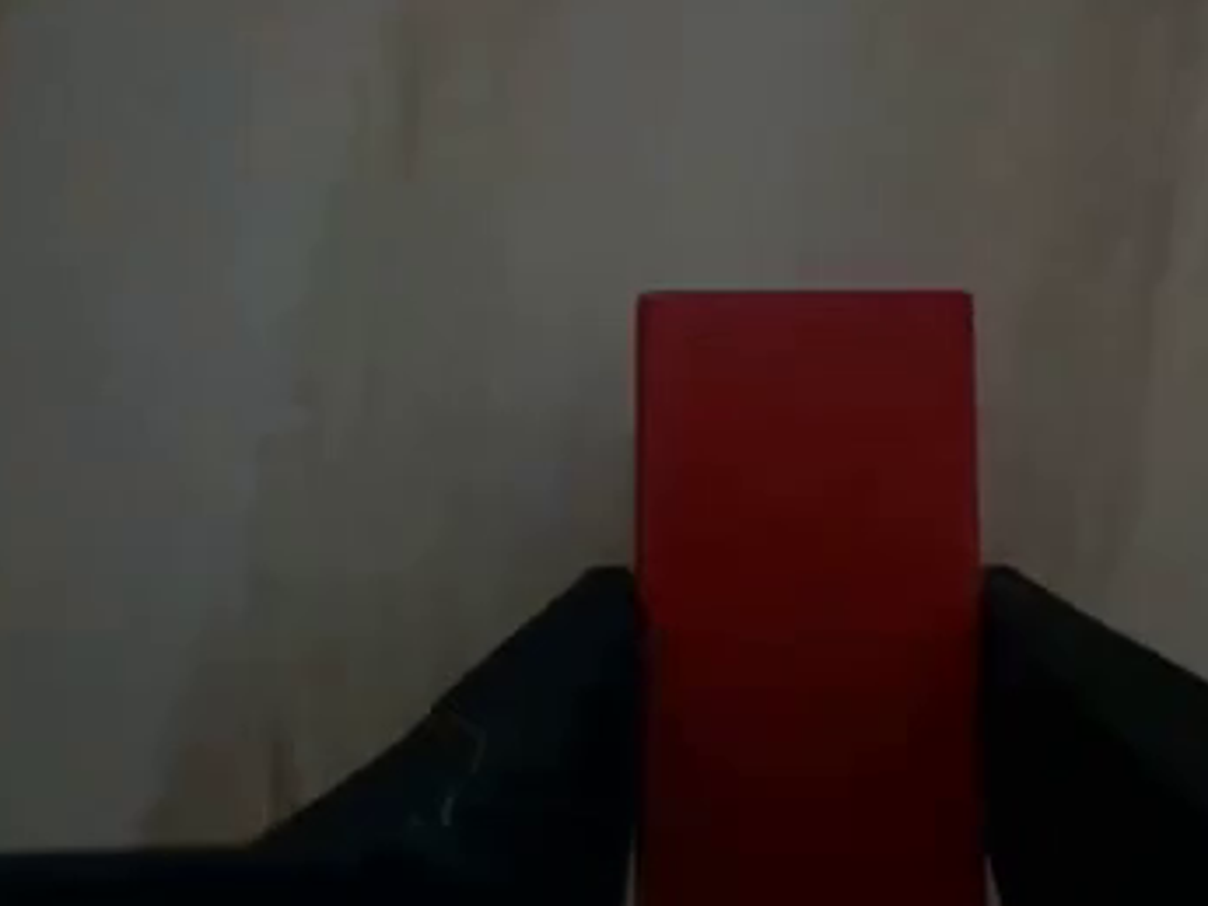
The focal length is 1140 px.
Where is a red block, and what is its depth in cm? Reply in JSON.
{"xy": [810, 886], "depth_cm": 9.0}
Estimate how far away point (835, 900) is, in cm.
9.0
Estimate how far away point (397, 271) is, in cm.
12.2
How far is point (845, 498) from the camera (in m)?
0.092
